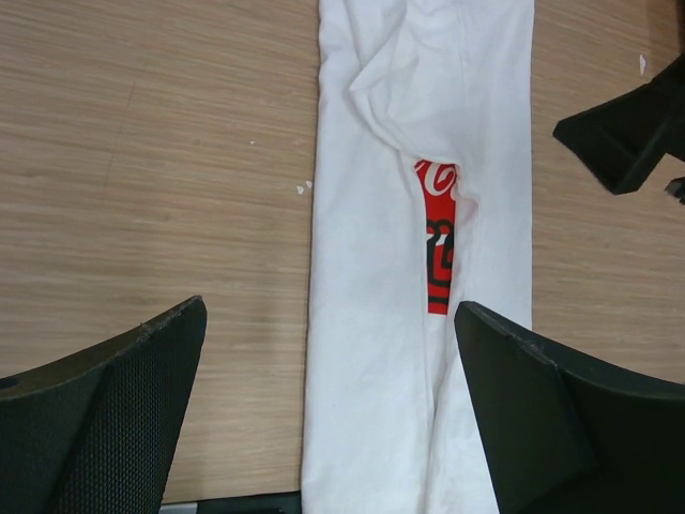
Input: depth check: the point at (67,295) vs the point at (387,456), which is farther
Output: point at (387,456)
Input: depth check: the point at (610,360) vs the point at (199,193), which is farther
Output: point at (610,360)
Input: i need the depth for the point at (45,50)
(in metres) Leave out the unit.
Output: 0.328
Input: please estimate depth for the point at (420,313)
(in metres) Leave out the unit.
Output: 0.408
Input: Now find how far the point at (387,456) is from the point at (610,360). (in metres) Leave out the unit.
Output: 0.298
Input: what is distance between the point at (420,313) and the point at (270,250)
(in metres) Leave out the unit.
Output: 0.156
